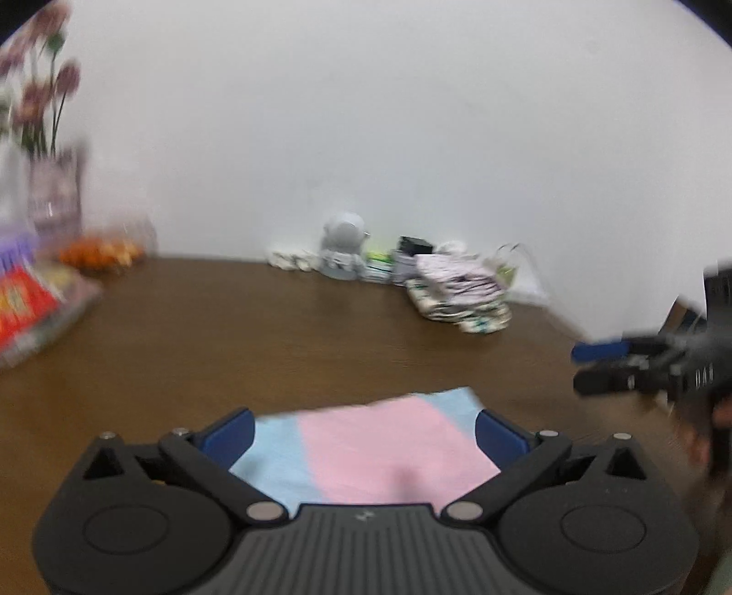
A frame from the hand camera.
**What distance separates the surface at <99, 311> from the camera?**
About 14.8 inches

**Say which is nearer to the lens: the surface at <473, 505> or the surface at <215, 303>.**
The surface at <473, 505>

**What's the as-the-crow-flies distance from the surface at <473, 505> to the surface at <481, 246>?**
About 31.2 inches

